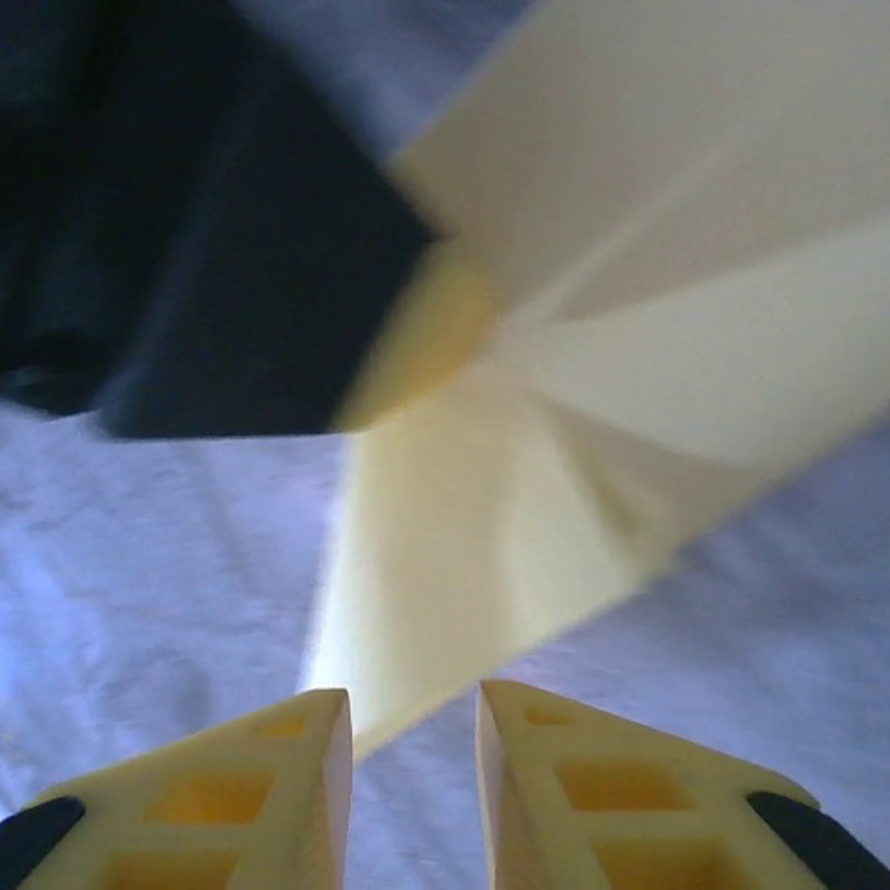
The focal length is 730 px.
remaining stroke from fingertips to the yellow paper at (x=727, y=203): 6.2 centimeters
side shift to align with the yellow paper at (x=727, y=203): 5.5 centimeters to the right
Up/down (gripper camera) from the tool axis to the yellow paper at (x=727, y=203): up
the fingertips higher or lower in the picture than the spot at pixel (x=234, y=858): higher
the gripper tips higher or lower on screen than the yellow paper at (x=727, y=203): lower
